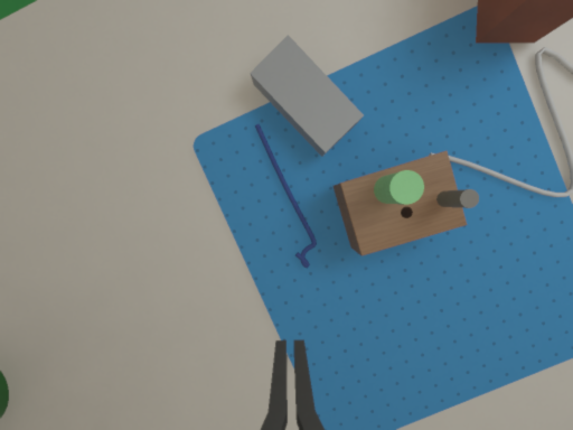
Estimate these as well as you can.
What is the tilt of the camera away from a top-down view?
3 degrees
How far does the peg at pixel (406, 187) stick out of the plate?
0.036 m
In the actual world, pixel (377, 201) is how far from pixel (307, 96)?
0.113 m
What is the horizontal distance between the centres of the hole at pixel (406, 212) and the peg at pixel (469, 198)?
0.034 m
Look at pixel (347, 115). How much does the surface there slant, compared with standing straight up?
90 degrees
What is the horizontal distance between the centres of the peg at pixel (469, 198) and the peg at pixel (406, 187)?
0.049 m
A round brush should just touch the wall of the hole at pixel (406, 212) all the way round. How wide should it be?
0.010 m
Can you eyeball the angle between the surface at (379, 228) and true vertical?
90 degrees
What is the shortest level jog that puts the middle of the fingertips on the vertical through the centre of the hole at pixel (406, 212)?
0.112 m
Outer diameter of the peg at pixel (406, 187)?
0.024 m
